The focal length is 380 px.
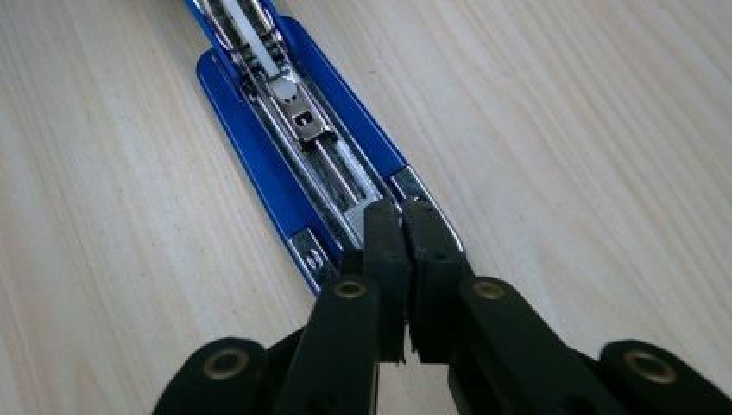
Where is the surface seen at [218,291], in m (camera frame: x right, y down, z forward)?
(-0.056, 0.032, 0.143)

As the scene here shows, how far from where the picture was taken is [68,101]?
0.511 feet

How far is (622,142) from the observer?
165 mm

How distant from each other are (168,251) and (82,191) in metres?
0.04

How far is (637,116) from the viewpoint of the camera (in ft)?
0.55

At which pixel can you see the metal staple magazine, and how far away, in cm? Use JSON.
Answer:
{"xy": [315, 144], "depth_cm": 12.7}

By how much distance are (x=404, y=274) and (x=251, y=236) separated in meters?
0.09

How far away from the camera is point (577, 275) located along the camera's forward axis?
0.15 m

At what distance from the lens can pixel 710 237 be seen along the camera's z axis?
15.8cm

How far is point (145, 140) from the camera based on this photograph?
154 mm

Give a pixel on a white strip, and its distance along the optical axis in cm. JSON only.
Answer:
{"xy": [254, 44], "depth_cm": 12.5}

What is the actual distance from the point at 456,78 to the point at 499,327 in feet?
0.43

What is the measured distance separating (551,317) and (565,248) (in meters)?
0.03

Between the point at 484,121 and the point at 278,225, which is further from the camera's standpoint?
the point at 484,121

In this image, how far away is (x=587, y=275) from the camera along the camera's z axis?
0.15 metres

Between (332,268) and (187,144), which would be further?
(187,144)

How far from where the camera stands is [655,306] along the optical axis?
0.15 meters

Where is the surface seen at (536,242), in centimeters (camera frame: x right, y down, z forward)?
(7.0, 1.5, 15.3)
